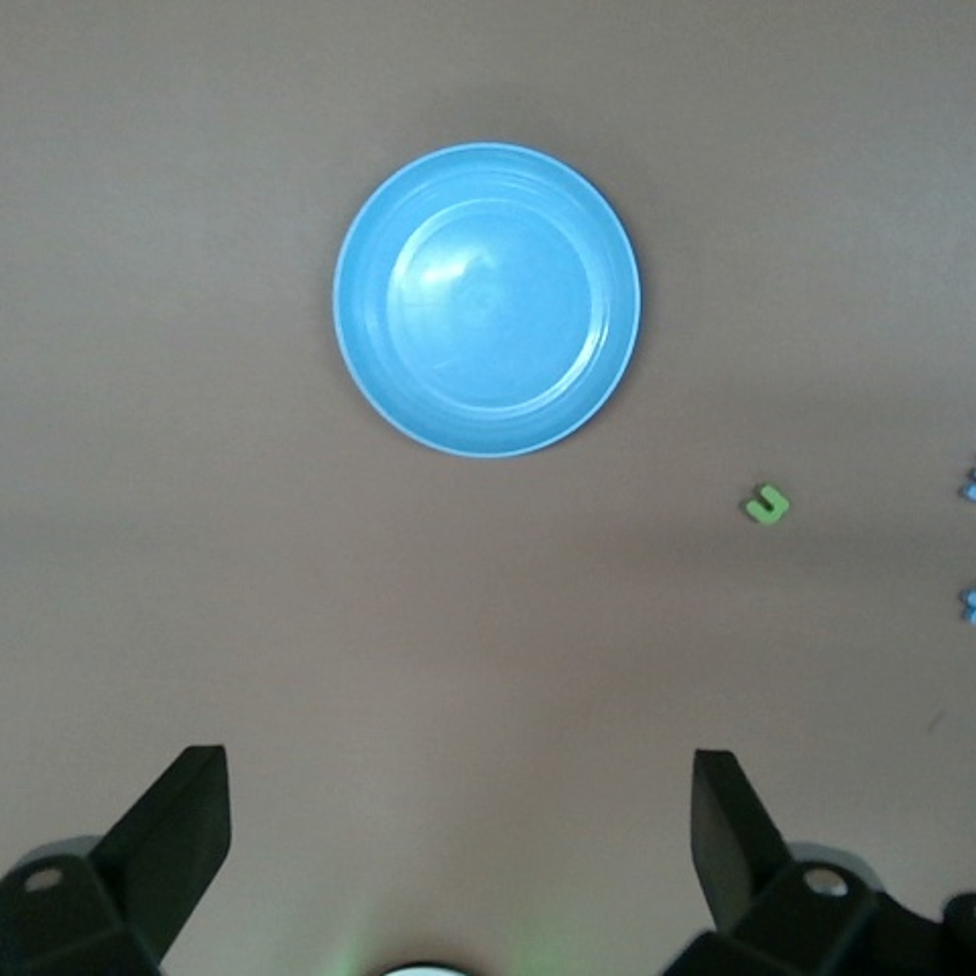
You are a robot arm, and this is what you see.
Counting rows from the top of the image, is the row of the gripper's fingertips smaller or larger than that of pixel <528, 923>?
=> Smaller.
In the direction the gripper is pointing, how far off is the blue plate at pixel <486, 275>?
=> Approximately 0.376 metres.
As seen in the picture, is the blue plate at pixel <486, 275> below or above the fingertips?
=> Above.
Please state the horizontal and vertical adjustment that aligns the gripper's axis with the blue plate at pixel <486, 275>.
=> Left: 0.005 metres and up: 0.177 metres.
